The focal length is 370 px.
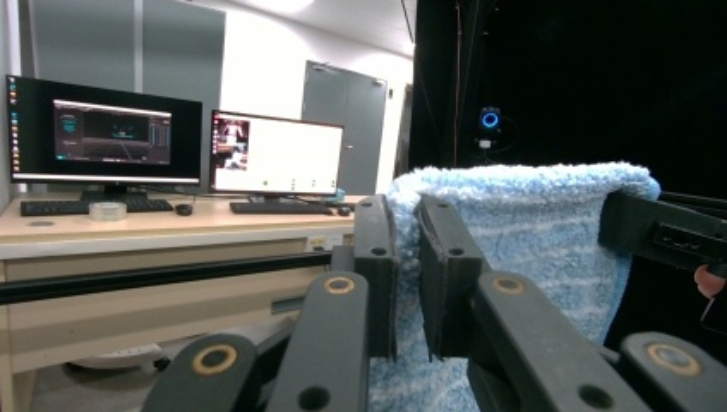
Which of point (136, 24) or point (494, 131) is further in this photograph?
point (136, 24)

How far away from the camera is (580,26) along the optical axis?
1.159 m

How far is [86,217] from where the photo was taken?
1212mm

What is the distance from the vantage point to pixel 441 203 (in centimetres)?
10.8

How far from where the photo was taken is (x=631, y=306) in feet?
3.552

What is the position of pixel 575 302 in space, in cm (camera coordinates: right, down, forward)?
(9.2, 4.2, 16.0)

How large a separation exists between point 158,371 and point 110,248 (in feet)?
2.593

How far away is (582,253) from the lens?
0.158 meters

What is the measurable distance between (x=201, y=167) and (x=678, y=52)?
168.6cm

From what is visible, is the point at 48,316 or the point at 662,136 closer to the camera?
the point at 662,136

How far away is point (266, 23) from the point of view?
4354mm

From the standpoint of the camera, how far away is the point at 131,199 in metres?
1.410

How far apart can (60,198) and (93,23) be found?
2.358 ft

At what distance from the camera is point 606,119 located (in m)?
1.125

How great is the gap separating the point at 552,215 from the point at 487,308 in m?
0.099

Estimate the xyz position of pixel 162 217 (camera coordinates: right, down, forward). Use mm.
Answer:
(-722, 39, 1325)

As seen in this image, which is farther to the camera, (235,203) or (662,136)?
(235,203)

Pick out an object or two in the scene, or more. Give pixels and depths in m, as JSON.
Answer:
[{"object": "fluffy towel", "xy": [532, 249], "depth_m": 0.146}]
